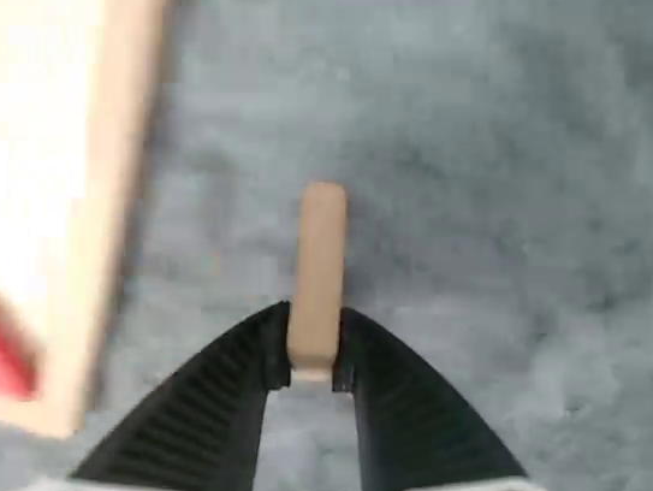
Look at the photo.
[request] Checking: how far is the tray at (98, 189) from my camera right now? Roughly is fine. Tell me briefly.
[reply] The tray at (98, 189) sits 12cm from the camera.
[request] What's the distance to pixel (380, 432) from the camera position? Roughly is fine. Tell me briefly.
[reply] From the viewpoint of this photo, pixel (380, 432) is 9cm away.
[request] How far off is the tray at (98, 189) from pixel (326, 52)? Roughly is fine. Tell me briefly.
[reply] A straight line from pixel (326, 52) to the tray at (98, 189) would be 6cm long.
